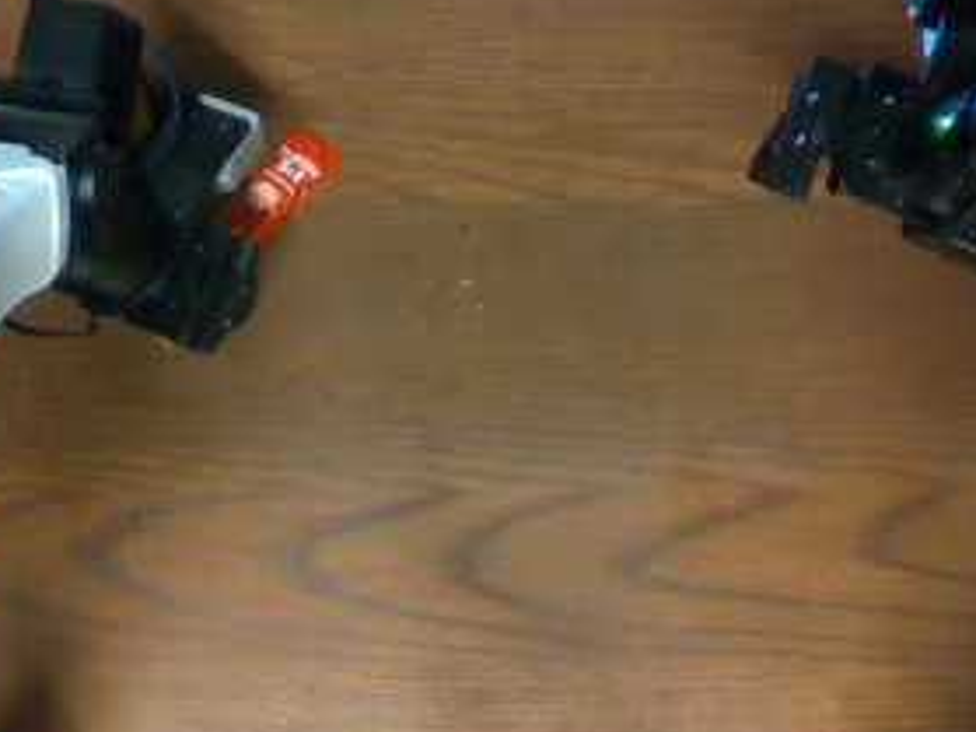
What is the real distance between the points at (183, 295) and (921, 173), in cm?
36.8
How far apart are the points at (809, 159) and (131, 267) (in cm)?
33.4
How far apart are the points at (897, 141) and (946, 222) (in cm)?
4.4
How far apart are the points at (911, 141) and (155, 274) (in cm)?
37.4
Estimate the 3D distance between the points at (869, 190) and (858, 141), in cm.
2.3
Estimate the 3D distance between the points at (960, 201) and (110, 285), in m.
0.405
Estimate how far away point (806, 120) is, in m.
0.750
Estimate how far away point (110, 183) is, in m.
0.710
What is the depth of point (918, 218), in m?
0.736
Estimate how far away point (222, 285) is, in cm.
84.6
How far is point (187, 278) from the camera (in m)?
0.830
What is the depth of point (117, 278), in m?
0.794
